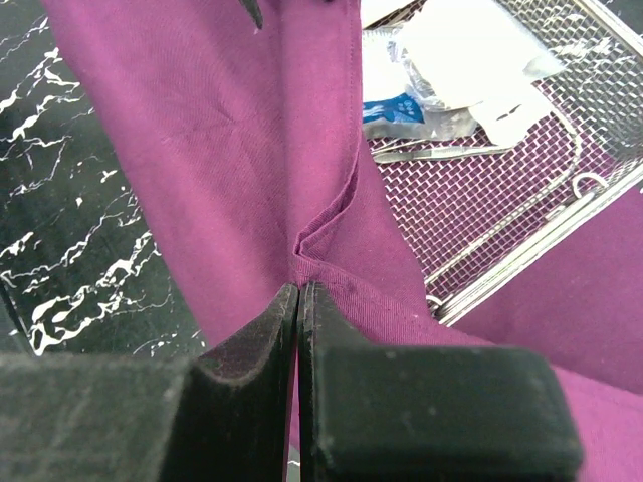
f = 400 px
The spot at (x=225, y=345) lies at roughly eight centimetres from the camera.
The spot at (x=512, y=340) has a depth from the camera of twenty-seven centimetres.
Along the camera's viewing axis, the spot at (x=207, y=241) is twenty-four centimetres out.
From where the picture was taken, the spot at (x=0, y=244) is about thirty-five centimetres away.
